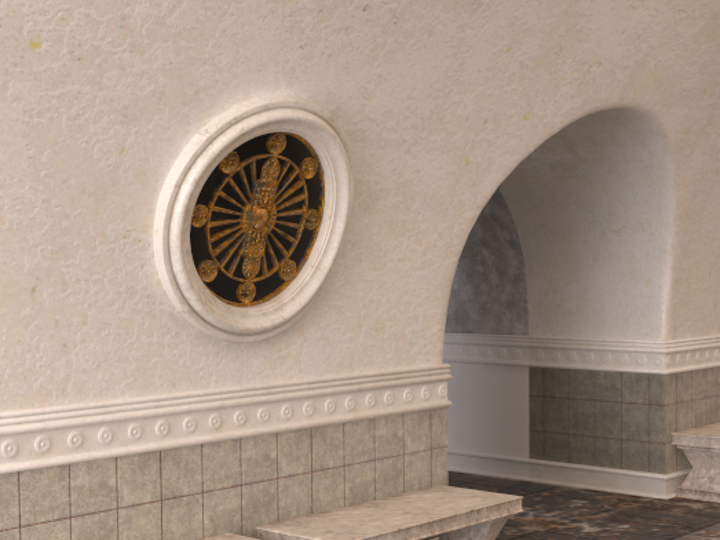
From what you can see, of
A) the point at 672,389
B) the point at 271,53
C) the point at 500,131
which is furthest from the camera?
the point at 672,389

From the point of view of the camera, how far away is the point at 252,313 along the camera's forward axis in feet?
20.0

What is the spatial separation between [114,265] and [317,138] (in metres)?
1.20

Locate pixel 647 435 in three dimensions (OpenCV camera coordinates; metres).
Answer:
(2.25, 1.30, 9.44)

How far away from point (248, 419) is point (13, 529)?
1.38 meters

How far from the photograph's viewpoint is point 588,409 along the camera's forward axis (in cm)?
981

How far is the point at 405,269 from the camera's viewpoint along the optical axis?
7.00 metres

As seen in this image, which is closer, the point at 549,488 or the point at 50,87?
the point at 50,87

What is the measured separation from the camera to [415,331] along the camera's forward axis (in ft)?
23.4

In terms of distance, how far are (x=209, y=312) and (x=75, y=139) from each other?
1104 mm

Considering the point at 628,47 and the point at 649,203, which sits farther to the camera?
the point at 649,203

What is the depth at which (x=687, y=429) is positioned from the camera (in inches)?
378

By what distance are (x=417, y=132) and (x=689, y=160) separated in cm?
304

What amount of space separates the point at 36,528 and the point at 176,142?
1.80 meters

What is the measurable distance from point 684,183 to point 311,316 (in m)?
3.76

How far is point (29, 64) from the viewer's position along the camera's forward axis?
487 cm

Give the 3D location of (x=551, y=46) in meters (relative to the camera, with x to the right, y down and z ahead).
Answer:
(1.09, -1.27, 6.96)

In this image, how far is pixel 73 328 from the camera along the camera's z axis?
543cm

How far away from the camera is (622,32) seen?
287 inches

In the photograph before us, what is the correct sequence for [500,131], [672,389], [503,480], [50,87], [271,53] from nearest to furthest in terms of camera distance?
[50,87] → [271,53] → [500,131] → [672,389] → [503,480]

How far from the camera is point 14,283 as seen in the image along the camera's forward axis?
17.0 feet

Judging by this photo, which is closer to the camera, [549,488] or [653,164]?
[653,164]

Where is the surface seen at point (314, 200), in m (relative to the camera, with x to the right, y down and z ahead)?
(-0.24, -0.37, 6.49)
